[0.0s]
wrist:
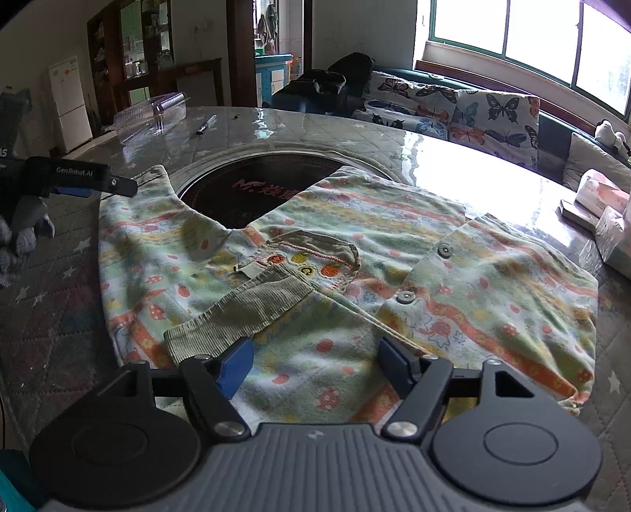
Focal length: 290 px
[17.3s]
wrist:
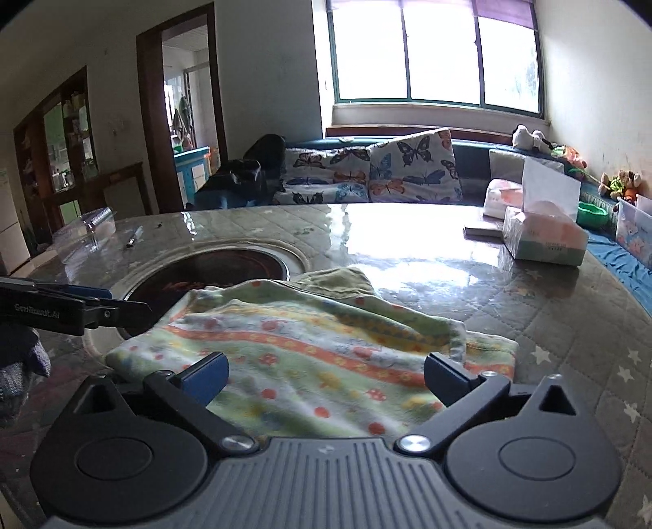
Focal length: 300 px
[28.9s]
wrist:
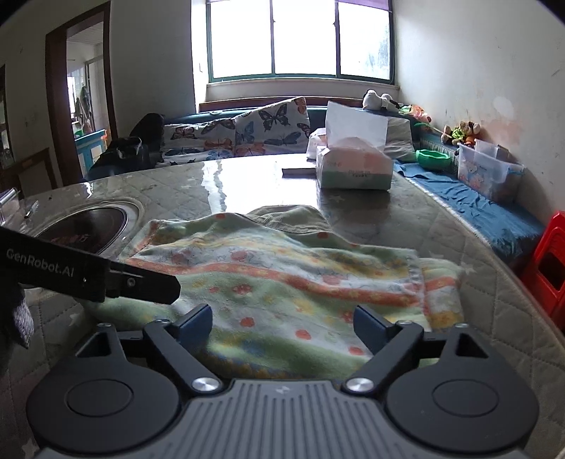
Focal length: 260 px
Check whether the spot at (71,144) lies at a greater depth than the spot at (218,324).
yes

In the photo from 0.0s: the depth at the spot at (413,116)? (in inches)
59.2 inches

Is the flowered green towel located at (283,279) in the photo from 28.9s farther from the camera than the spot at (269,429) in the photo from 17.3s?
yes

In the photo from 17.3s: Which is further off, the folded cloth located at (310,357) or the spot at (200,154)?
the spot at (200,154)

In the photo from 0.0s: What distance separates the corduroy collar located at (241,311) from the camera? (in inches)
6.9 inches

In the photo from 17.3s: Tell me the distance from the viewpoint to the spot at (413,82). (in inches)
89.5 inches

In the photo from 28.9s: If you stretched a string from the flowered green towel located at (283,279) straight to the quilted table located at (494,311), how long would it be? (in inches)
7.8 inches

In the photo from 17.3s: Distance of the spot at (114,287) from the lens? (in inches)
15.3 inches

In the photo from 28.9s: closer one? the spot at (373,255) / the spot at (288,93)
the spot at (373,255)

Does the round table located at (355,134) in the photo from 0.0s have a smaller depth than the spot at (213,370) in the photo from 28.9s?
no

